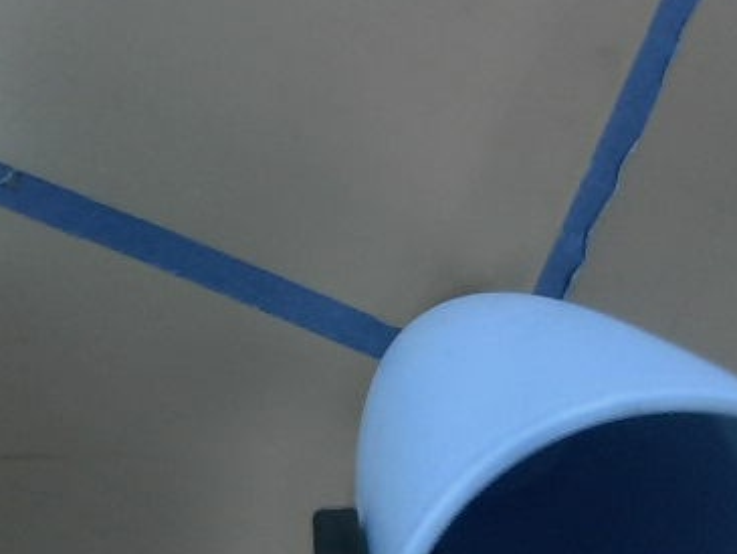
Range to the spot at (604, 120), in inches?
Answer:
10.0 inches
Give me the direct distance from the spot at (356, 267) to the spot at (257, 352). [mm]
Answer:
34 millimetres
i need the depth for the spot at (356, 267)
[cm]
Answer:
24.6 centimetres
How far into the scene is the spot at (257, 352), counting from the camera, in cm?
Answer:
24.3 centimetres
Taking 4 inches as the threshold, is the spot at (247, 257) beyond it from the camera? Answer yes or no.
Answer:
yes
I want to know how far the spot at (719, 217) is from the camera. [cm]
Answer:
26.2 centimetres
